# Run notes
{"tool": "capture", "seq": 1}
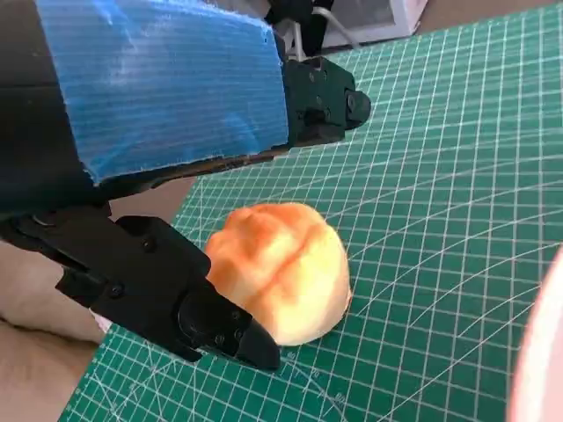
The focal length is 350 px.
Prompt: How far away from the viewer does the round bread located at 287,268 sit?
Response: About 150mm

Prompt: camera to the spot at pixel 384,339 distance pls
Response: About 154mm

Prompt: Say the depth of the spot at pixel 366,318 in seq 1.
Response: About 163mm

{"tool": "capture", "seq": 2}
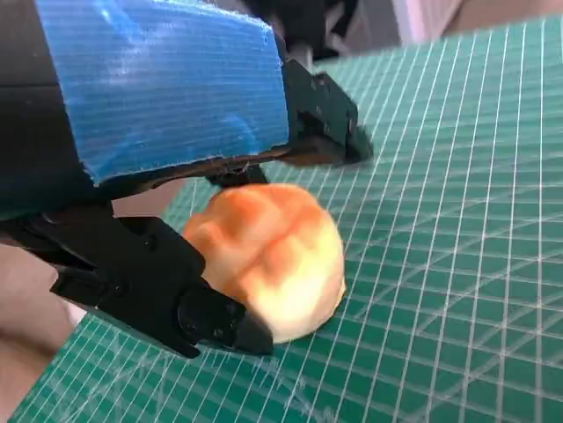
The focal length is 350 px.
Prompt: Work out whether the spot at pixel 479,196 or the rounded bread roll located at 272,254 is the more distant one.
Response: The spot at pixel 479,196

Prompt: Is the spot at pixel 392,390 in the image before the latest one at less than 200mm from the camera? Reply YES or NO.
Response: YES

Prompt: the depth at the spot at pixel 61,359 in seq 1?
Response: About 513mm

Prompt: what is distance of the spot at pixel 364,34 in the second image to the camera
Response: About 1457mm

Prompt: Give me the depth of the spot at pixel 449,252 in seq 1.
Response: About 163mm

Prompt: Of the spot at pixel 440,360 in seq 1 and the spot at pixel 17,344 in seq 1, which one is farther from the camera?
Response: The spot at pixel 17,344 in seq 1

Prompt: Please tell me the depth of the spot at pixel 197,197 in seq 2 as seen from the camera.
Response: About 256mm

